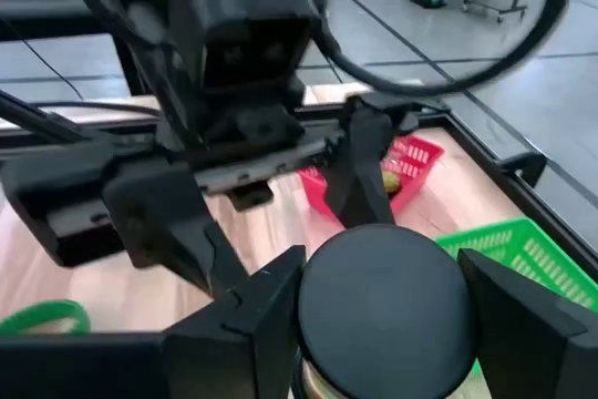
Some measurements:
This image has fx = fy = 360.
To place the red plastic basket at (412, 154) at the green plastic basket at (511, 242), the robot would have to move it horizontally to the right in the image.
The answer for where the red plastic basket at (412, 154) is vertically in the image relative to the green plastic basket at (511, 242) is up.
